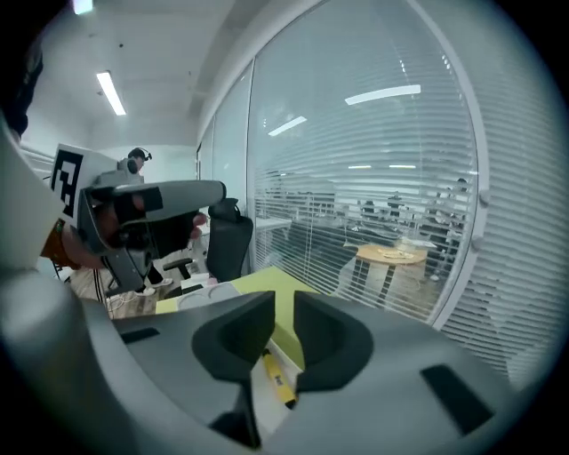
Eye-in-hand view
How far back from the lens is point (167, 161)? Round it.
=> 235cm
what depth is point (359, 255) at
Round it.
=> 41cm
Point (187, 216) nearer to the lens than point (273, 226)?
=> yes
Measured from the camera, is point (214, 299) farther than point (349, 222)?
=> no
What is the depth value of point (270, 235)? Round it.
=> 79cm
